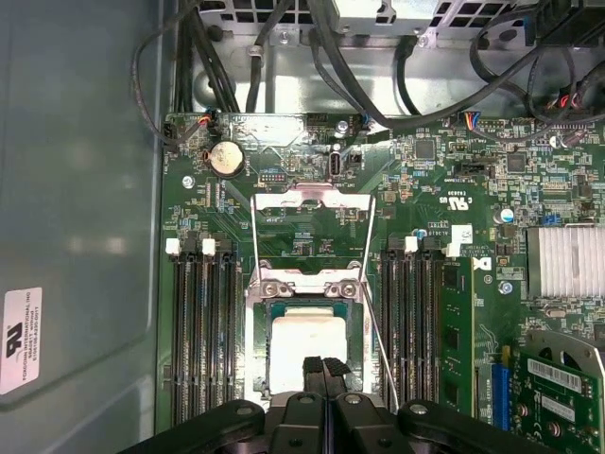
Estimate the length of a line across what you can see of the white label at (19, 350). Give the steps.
Actual span ≈ 3.0 cm
Opposite edges: (18, 387), (22, 289)
Span in pixels = √((22 − 18)² + (387 − 289)²) = 98 px
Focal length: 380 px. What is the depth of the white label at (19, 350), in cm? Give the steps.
Distance = focal length × actual span / span in pixels = 380 × 3.0 / 98 = 11.6 cm
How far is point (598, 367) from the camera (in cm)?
15.9
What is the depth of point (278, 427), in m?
0.09
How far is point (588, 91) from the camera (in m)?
0.24
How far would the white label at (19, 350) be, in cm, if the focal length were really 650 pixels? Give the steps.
Distance = focal length × actual span / span in pixels = 650 × 3.0 / 98 = 19.9 cm
